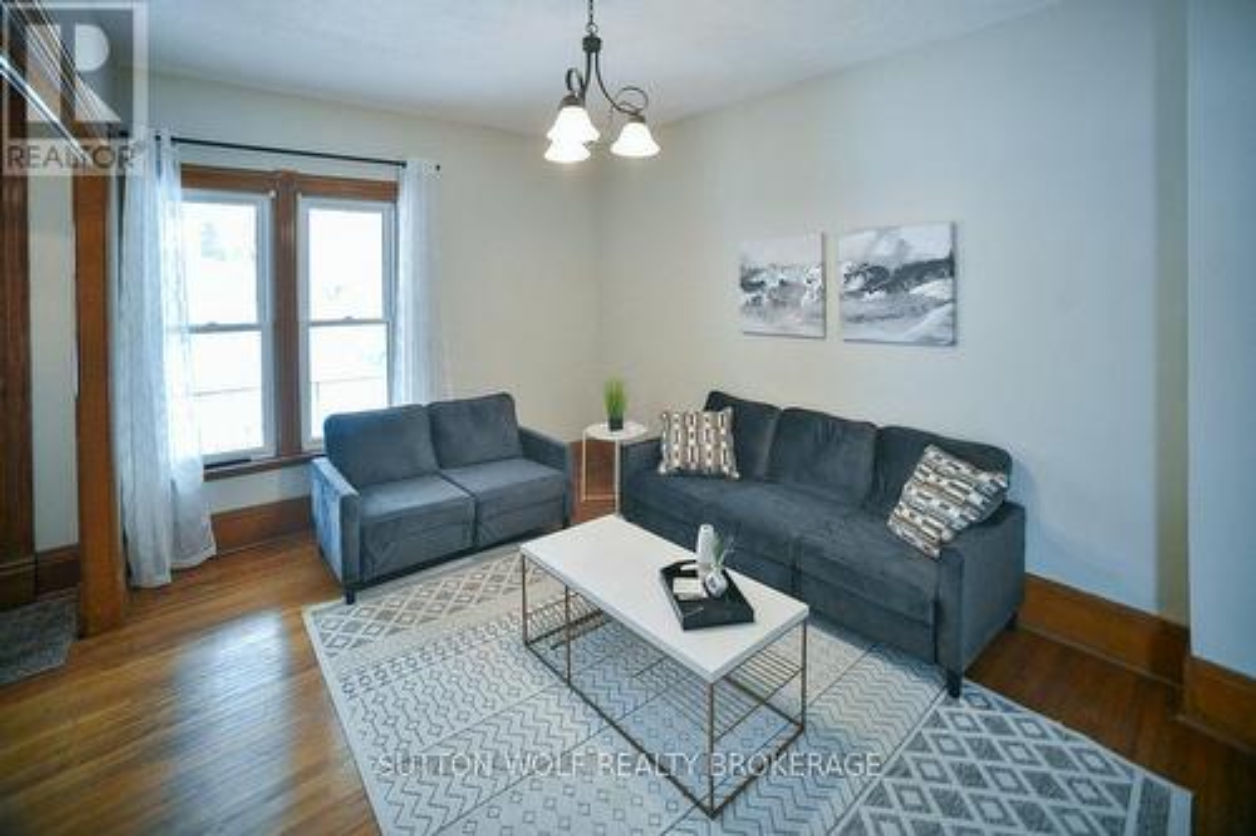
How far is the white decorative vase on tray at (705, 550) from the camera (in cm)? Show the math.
Edge pixels: (708, 523), (703, 571)
Real span ≈ 17.8 cm
Apparent span = √((708 − 703)² + (571 − 523)²) = 48 px
Focal length ≈ 620 px
Distance = focal length × real span ÷ apparent span = 620 × 17.8 ÷ 48 = 229.9 cm
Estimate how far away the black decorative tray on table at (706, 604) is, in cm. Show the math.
Edge pixels: (660, 569), (753, 622)
Real span ≈ 36.5 cm
Apparent span = √((753 − 660)² + (622 − 569)²) = 107 px
Distance = focal length × real span ÷ apparent span = 620 × 36.5 ÷ 107 = 211.5 cm
